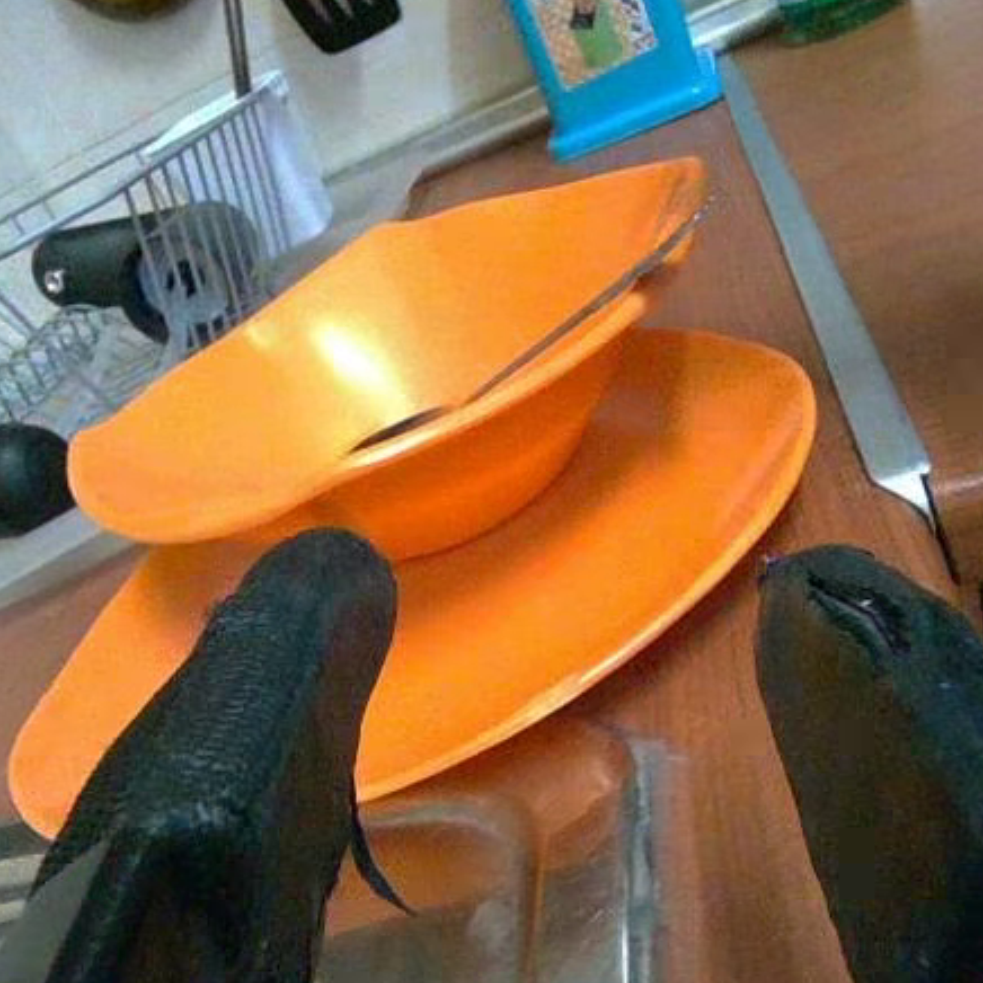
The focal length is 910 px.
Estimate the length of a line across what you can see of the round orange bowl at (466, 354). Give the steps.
Physical size ≈ 15.4 cm
Endpoints: (201, 540), (702, 190)
Size in the image = √((702 - 201)² + (540 - 190)²) = 611 px
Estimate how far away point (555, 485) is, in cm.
26.0
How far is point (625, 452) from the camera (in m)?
0.259
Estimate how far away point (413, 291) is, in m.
0.339
